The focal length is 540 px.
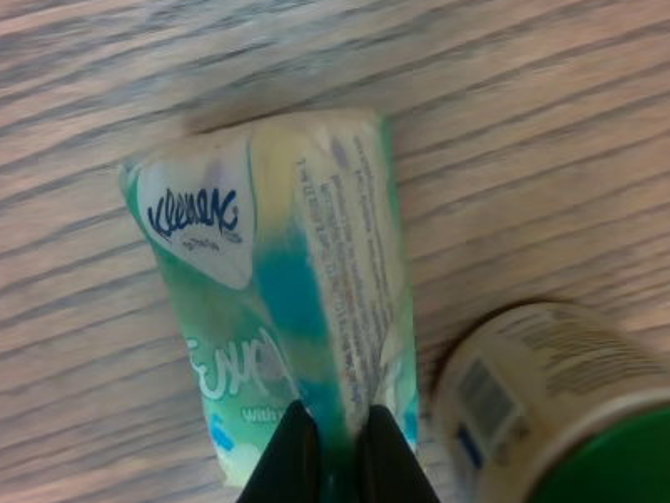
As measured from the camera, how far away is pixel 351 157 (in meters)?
0.081

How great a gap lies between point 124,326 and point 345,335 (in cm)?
9.4

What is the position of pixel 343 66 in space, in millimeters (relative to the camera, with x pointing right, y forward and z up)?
(2, 140, 48)

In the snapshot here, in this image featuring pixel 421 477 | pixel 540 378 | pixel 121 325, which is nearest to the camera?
pixel 421 477

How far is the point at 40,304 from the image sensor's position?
0.487ft

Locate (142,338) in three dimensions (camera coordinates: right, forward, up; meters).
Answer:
(-0.053, 0.153, -0.024)

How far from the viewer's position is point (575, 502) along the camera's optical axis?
0.342ft

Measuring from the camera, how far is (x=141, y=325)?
0.500ft

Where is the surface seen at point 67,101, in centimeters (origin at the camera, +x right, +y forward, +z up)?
(-6.7, 13.6, 3.8)

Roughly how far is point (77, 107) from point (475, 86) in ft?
0.338

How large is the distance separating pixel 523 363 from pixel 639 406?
1.20 inches

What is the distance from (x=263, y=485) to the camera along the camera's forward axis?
66 mm

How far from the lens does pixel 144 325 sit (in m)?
0.152

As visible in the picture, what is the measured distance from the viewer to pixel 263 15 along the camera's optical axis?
0.443ft

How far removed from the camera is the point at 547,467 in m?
0.113

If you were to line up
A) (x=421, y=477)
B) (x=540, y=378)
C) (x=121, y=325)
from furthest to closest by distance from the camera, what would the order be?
(x=121, y=325) → (x=540, y=378) → (x=421, y=477)

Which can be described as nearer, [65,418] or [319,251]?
[319,251]

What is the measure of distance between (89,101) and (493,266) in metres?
0.118

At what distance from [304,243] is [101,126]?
90 mm

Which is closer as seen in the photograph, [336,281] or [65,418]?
[336,281]

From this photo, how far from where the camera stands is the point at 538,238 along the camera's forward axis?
156 mm

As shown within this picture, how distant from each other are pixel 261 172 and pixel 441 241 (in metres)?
0.091
